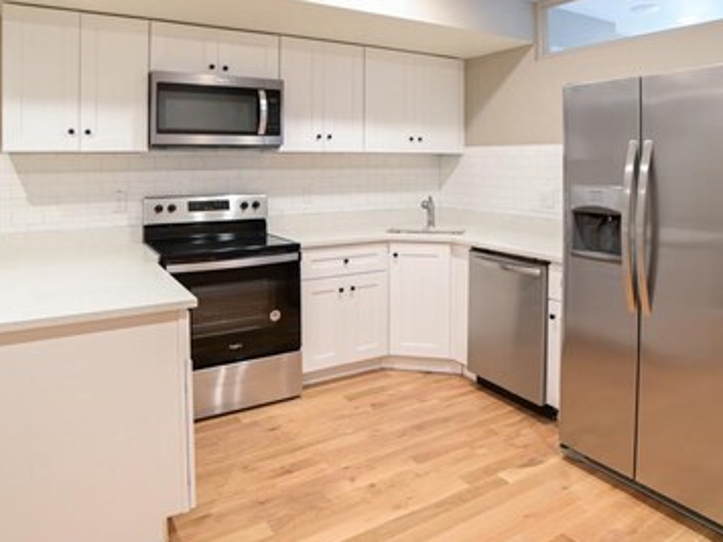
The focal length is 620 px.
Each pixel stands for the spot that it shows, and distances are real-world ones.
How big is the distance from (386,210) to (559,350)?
195 cm

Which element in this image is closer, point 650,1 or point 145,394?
point 145,394

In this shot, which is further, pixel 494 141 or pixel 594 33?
pixel 494 141

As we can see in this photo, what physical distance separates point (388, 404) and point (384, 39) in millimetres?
2320

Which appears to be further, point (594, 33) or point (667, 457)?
point (594, 33)

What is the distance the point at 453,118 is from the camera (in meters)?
4.67

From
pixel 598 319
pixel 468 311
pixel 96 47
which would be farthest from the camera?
pixel 468 311

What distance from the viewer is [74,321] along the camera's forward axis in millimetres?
2072

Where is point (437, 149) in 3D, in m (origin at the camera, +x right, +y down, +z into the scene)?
(0.57, -0.90, 4.62)

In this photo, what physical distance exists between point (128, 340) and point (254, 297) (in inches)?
56.3

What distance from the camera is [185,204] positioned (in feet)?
12.7

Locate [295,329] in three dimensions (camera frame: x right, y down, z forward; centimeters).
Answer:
(-39, 36, 379)

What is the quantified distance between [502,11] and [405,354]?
7.62 feet

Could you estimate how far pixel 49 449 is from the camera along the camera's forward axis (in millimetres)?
2125

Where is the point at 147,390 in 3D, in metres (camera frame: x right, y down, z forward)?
(-0.75, 0.43, 2.26)

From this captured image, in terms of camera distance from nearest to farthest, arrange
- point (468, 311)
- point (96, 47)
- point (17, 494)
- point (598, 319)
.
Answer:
1. point (17, 494)
2. point (598, 319)
3. point (96, 47)
4. point (468, 311)

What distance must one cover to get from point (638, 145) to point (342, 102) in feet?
7.22

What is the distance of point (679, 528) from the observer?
2.36 meters

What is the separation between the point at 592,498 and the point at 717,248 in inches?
46.2

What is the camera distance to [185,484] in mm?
2370

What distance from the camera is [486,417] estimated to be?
3499 mm

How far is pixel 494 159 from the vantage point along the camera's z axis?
176 inches

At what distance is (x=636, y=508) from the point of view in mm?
2511
